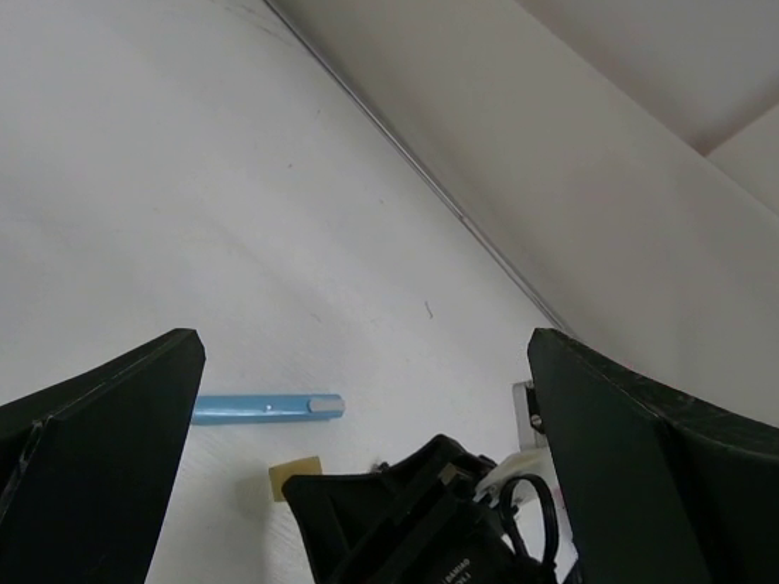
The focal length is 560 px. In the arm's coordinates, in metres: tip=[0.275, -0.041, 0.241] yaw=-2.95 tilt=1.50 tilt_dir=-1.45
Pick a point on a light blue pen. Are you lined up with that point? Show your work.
Light blue pen: pixel (242, 409)
Where the gripper would land if lowered straight down: (68, 487)
Error right in the image ≈ 0.091 m
Error up in the image ≈ 0.063 m
Image right, in the arm's axes = (cos(yaw), sin(yaw)) = (cos(-2.95), sin(-2.95)) = (-0.982, -0.190)
Image up, in the arm's axes = (-sin(yaw), cos(yaw)) = (0.190, -0.982)
Move = error right × image right + error up × image up = 0.091 × (-0.982, -0.190) + 0.063 × (0.190, -0.982) = (-0.077, -0.079) m
Goal = tip + move = (0.275, -0.041) + (-0.077, -0.079) = (0.198, -0.120) m
Distance to move = √((-0.077)² + (-0.079)²) = 0.110 m
Lined up (within 0.02 m)? 0.110 ≥ 0.02, so no
